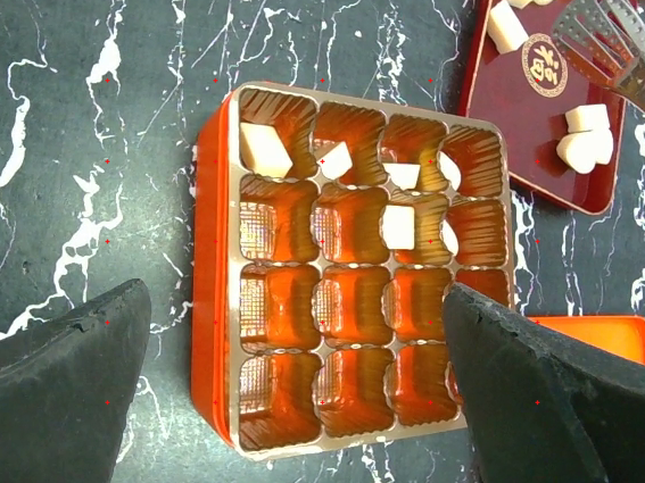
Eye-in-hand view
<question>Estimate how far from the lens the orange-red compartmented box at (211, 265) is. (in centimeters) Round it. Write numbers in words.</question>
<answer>twenty-four centimetres</answer>
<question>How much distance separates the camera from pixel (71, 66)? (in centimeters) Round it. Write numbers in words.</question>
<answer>twenty-six centimetres</answer>
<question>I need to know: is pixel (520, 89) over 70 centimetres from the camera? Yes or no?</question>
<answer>no</answer>
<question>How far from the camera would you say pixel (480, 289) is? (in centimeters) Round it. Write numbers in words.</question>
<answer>thirty-two centimetres</answer>
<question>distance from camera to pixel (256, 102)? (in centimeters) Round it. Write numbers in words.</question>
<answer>twenty-five centimetres</answer>
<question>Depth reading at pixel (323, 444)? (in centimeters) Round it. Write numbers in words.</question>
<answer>twenty-four centimetres</answer>
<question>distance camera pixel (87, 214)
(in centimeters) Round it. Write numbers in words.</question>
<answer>twenty-six centimetres</answer>
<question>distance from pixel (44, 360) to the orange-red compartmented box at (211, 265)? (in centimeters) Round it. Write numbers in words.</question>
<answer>sixteen centimetres</answer>
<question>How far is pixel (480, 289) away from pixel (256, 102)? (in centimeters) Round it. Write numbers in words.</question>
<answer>eighteen centimetres</answer>
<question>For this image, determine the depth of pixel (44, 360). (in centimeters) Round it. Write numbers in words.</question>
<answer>nine centimetres</answer>
